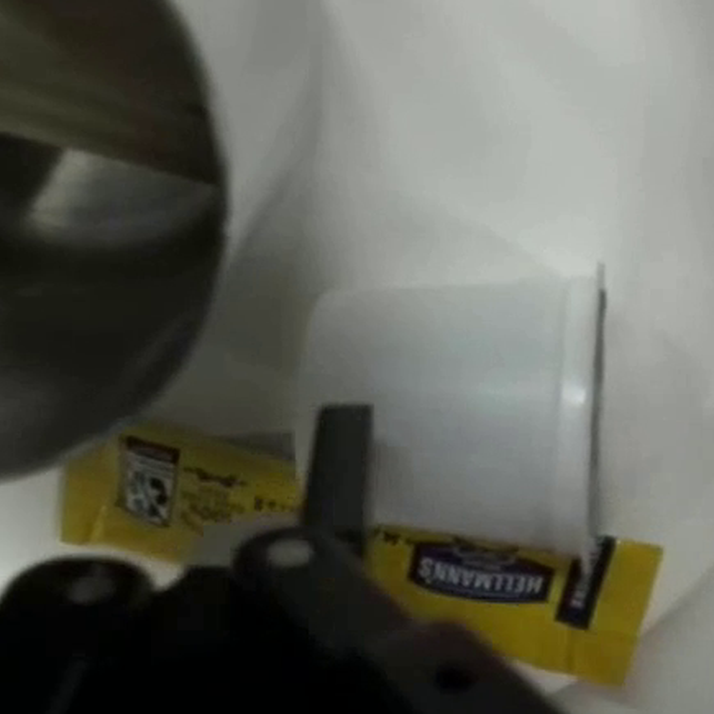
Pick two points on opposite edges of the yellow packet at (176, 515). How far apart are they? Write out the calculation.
Actual size ≈ 2.3 cm
Endpoints: (168, 561), (191, 433)
Size in pixels = sqrt((191 - 168)^2 + (561 - 433)^2) = 130 px
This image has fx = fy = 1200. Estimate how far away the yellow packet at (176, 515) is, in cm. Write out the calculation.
Distance = focal length * actual size / size in pixels = 1200 * 2.3 / 130 = 21.2 cm
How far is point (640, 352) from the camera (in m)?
0.213
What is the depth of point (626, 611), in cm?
19.9
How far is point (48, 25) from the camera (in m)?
0.130
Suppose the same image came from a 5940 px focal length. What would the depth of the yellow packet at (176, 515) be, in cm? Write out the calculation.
Distance = focal length * actual size / size in pixels = 5940 * 2.3 / 130 = 105.1 cm
